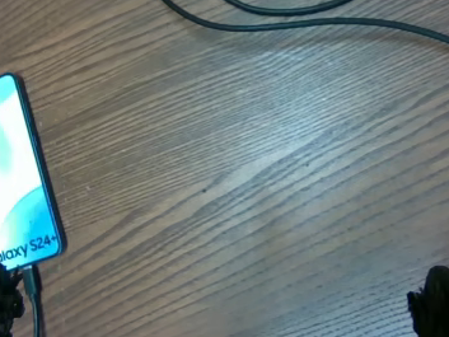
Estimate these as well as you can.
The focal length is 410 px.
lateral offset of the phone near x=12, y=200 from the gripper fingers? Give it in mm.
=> left by 175
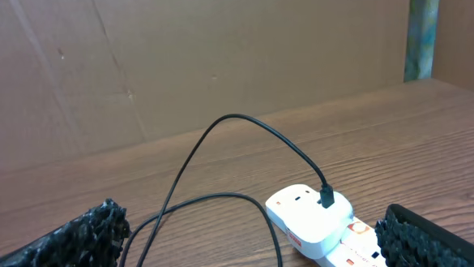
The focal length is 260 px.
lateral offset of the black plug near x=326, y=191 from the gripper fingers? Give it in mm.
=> right by 69
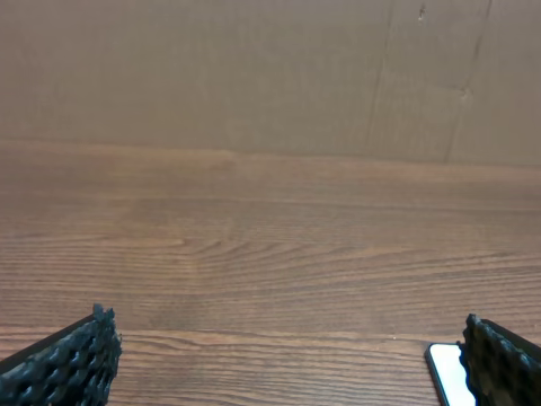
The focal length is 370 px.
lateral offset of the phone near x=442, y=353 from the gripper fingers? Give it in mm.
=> right by 116
